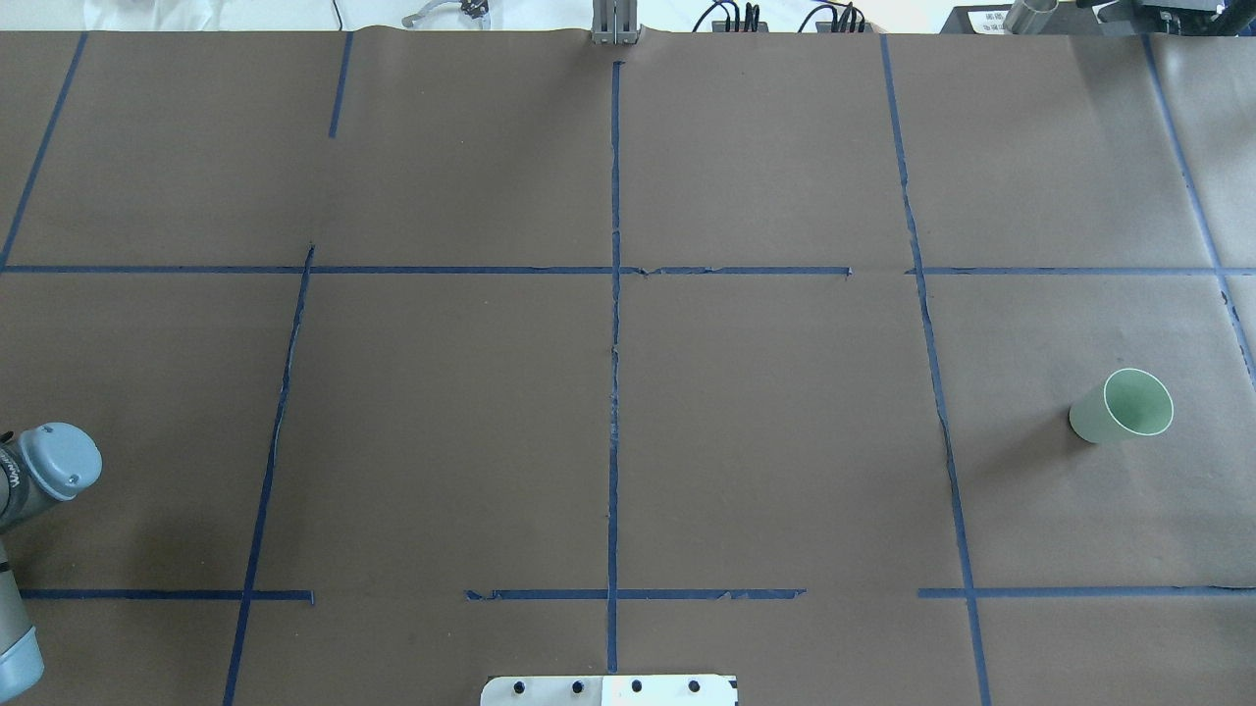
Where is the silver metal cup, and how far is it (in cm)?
(1024, 17), 107.4 cm
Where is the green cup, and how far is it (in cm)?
(1133, 401), 79.7 cm
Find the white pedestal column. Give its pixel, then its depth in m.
(556, 689), 0.708 m
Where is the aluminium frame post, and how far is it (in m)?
(613, 22), 0.991 m
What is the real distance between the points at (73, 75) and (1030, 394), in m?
1.38
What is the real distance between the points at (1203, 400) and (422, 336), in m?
0.97
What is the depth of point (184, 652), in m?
0.73
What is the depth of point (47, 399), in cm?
82.4
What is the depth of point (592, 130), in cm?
97.4
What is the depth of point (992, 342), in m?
0.86
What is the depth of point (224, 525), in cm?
78.1
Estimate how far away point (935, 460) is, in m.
0.82
